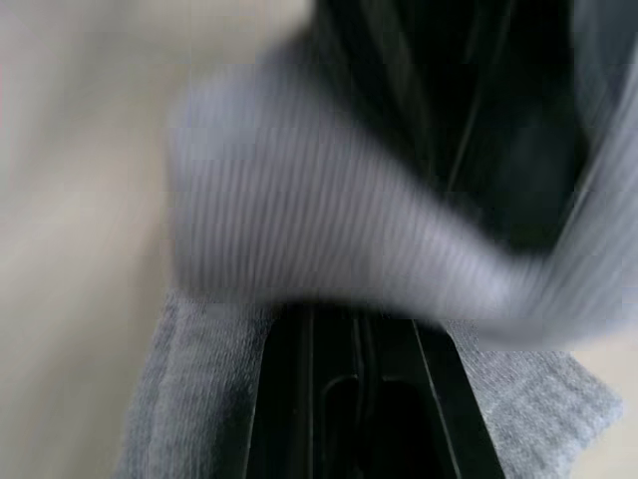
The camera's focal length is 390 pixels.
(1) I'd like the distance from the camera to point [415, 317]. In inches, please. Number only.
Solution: 2.4
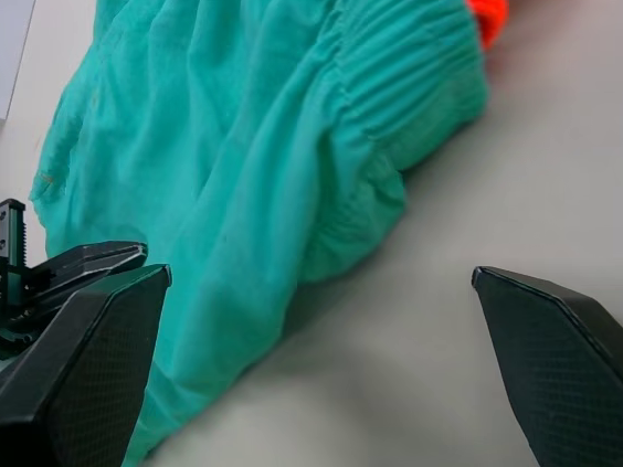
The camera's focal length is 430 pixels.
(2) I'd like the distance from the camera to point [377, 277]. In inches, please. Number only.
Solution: 4.5
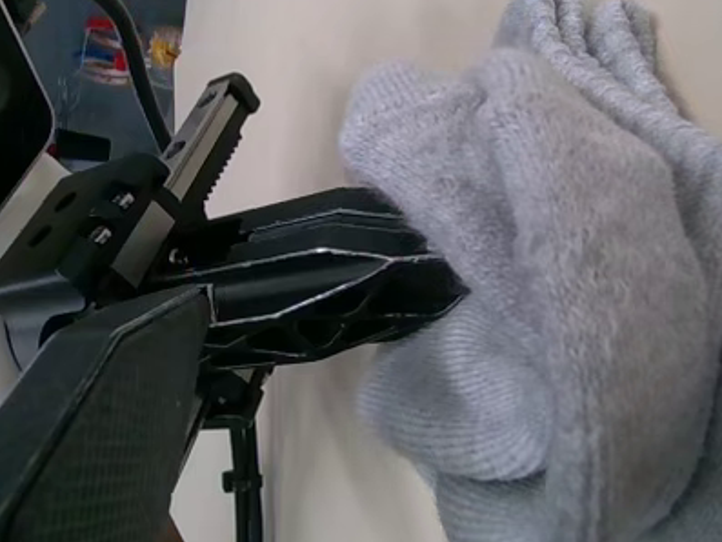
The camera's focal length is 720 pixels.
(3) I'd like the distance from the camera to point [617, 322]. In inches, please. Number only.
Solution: 2.8
